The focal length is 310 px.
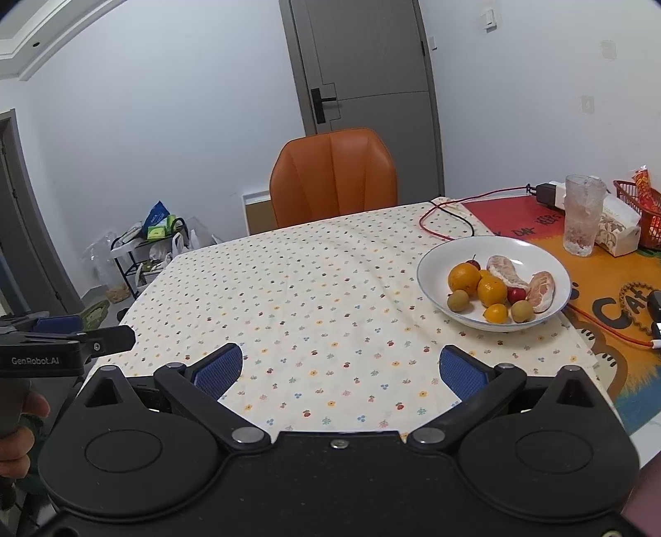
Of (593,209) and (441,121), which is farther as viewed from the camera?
(441,121)

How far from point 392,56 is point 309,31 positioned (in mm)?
557

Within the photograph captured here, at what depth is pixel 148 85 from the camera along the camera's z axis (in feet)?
5.06

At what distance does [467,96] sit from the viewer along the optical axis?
1345mm

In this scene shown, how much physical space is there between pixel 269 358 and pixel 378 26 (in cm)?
207.0

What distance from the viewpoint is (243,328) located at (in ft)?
1.38

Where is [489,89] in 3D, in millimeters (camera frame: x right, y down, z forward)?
(682, -835, 1103)

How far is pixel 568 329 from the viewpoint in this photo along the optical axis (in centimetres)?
28.8

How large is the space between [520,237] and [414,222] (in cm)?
22.0

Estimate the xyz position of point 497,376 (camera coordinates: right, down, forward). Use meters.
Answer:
(0.051, 0.034, 0.088)

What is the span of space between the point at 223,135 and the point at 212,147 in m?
0.11

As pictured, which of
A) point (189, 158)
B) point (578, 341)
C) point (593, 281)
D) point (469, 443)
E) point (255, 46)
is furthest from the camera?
point (189, 158)

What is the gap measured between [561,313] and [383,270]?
0.28 m

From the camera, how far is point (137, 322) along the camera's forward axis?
1.568ft

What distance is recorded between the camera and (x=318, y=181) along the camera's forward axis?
3.831 ft

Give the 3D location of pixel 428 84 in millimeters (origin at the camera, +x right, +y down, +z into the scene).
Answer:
(590, -1255, 1720)

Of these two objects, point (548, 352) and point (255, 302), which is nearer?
point (548, 352)

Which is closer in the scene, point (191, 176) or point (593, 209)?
point (593, 209)

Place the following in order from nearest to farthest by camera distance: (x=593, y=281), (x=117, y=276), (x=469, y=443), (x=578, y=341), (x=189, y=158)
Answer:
(x=469, y=443), (x=578, y=341), (x=593, y=281), (x=189, y=158), (x=117, y=276)

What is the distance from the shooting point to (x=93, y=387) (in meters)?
0.06

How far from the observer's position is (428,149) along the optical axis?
195.3 cm

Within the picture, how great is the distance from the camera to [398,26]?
1508 mm

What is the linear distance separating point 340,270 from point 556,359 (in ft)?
1.16
